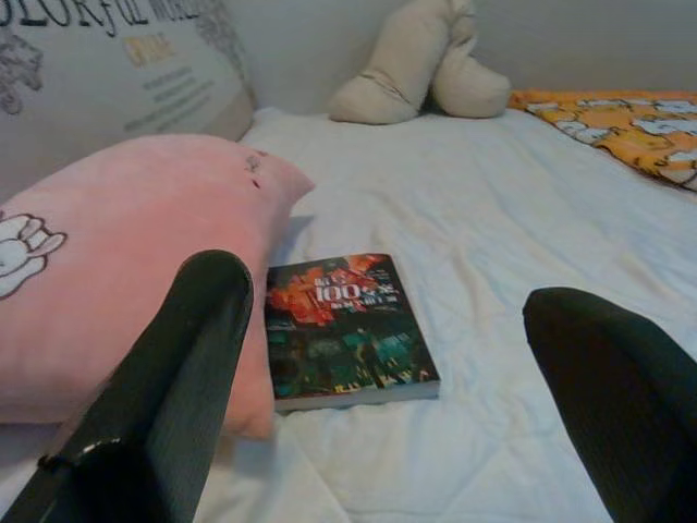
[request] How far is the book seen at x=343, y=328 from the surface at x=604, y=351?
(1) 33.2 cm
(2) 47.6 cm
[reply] 1
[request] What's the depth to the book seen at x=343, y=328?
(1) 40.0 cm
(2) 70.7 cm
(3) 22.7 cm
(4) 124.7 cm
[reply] 1
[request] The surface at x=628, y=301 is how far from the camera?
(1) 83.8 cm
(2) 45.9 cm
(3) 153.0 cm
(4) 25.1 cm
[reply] 2
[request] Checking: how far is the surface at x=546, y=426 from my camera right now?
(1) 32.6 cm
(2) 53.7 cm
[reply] 1
